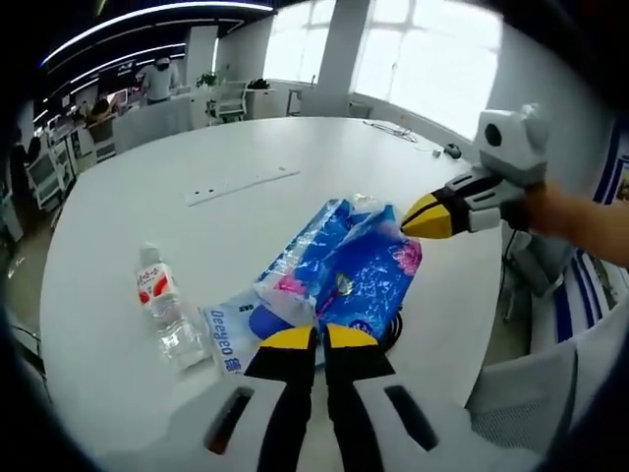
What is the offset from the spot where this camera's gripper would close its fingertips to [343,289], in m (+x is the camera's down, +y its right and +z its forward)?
(-0.010, 0.020, 0.024)

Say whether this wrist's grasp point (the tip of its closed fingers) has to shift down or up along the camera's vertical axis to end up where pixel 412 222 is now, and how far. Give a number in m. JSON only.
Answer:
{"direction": "up", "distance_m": 0.061}

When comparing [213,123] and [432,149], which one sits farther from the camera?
[213,123]

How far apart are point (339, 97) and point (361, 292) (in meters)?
1.801

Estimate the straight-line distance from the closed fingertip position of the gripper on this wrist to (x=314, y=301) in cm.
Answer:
0.9

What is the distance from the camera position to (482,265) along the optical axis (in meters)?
0.379

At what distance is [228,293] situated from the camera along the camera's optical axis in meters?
0.244

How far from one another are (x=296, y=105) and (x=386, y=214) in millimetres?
3238

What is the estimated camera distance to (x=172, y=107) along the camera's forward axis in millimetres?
667

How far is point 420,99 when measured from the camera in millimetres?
1825

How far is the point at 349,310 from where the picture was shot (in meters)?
0.137

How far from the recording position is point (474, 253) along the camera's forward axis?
1.343 ft

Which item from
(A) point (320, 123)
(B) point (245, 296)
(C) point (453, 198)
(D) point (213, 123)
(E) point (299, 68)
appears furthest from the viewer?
(E) point (299, 68)

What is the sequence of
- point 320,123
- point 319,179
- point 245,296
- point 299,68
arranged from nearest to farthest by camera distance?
point 245,296
point 319,179
point 320,123
point 299,68

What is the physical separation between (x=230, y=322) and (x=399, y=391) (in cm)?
20.6

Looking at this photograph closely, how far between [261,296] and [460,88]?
256.0 centimetres

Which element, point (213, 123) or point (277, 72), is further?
point (277, 72)

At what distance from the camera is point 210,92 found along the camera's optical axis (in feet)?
7.226

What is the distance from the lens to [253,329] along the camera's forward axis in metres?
0.204

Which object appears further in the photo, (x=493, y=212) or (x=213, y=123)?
(x=213, y=123)

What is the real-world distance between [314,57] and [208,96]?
1.788m

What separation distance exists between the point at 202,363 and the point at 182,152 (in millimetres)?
635

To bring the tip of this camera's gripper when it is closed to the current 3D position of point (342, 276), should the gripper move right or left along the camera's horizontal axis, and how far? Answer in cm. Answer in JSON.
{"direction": "right", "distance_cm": 2.0}

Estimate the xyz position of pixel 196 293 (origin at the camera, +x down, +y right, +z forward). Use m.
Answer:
(0.078, -0.163, 0.230)

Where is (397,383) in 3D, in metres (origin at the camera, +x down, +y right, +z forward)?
(0.053, 0.027, 0.055)

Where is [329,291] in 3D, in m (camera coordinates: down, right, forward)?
(0.039, 0.007, 0.140)

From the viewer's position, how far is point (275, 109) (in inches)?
117.11
